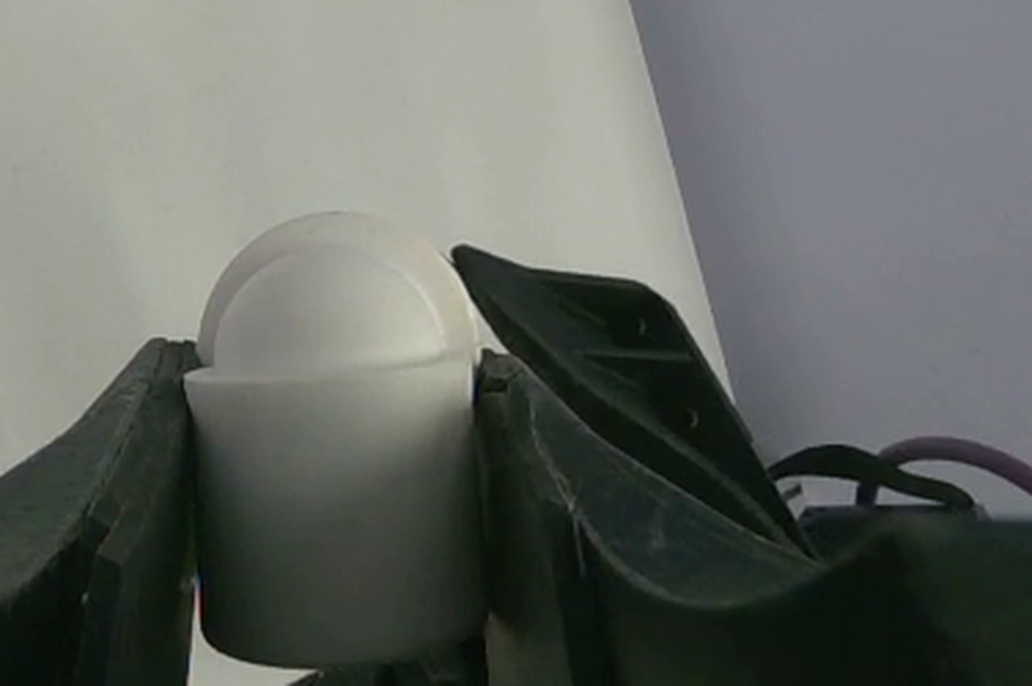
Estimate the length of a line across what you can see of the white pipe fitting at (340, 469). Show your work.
Physical size ≈ 5.3 cm
Opposite edges: (322, 216), (354, 662)
Apparent size = √((354 - 322)² + (662 - 216)²) = 447 px
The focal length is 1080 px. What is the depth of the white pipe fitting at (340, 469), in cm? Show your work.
Distance = focal length · physical size / apparent size = 1080 · 5.3 / 447 = 12.8 cm
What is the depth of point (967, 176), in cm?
77.9
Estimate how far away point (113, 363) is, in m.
0.477
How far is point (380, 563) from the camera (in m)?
0.122
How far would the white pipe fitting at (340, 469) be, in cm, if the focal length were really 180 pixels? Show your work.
Distance = focal length · physical size / apparent size = 180 · 5.3 / 447 = 2.1 cm
